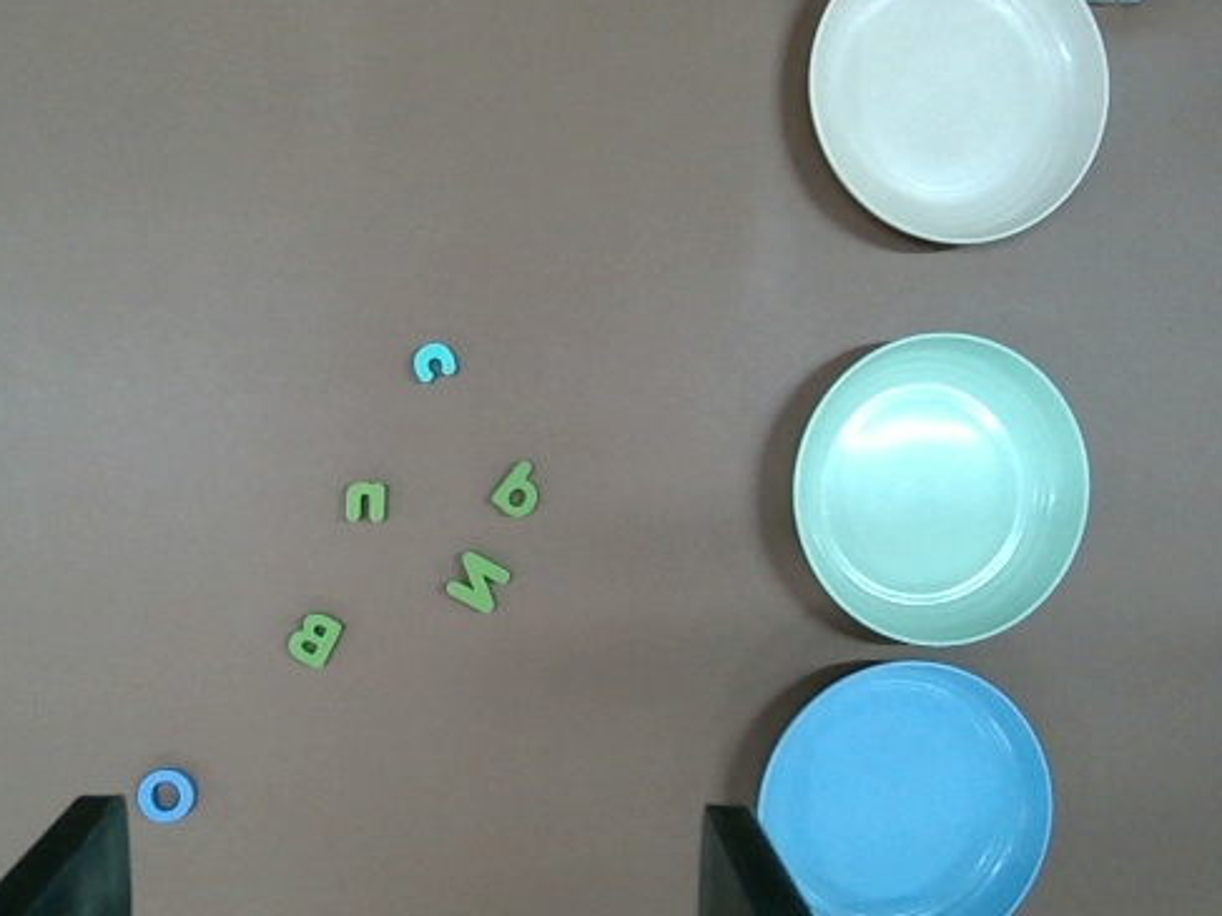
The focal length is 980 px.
Width of the green plate please. Tell me briefly.
My estimate is 191mm.
